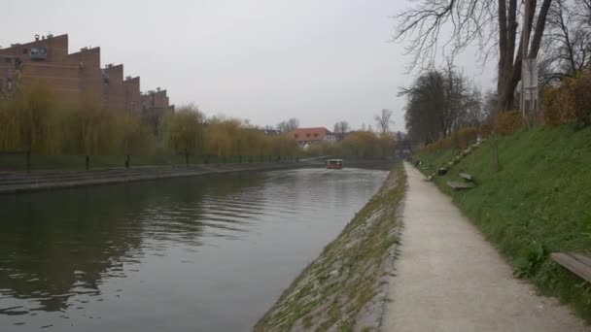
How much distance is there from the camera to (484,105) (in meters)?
63.5

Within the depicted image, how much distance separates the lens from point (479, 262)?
6578mm

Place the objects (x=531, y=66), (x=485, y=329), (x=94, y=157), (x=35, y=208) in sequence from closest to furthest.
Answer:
(x=485, y=329) < (x=531, y=66) < (x=35, y=208) < (x=94, y=157)

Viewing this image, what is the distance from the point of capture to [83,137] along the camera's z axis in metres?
37.5

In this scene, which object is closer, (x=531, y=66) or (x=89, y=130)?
(x=531, y=66)

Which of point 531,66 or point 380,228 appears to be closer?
point 380,228

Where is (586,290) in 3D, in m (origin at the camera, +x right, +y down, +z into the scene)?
(2.70, 1.16, 4.48)

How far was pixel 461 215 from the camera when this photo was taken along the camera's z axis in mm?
11250

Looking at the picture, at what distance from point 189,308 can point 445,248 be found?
4596mm

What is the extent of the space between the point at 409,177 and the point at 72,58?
4897cm

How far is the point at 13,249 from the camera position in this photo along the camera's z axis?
13.3 meters

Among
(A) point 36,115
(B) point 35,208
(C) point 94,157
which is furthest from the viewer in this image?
(C) point 94,157

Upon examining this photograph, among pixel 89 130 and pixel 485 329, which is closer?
pixel 485 329

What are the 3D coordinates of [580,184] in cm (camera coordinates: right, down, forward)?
(426, 28, 721)

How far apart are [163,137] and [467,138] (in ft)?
119

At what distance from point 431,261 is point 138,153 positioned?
43132 millimetres

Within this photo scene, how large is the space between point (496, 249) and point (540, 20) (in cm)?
1284

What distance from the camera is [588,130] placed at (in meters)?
9.55

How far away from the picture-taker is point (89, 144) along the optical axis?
37844 millimetres

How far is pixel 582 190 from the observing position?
693 cm

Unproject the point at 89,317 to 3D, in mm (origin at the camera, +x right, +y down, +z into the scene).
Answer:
(-3479, 2574, 8164)

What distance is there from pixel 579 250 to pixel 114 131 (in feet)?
128

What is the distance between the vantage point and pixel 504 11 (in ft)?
60.7
